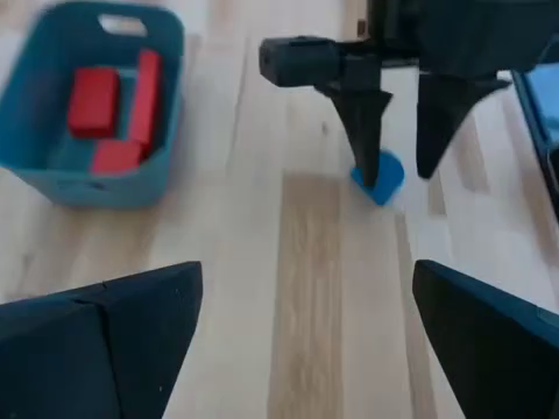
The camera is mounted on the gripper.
**Question:** Excluding the object nearer the left edge of the view, which one remains, the blue block at (390,178) or the red bar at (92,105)?
[A] the blue block
[B] the red bar
**Answer:** [A] the blue block

**Question:** To reach the blue block at (390,178) starting at the red bar, which would be the wrong way to move in the image, right or left?
[A] left
[B] right
**Answer:** [A] left

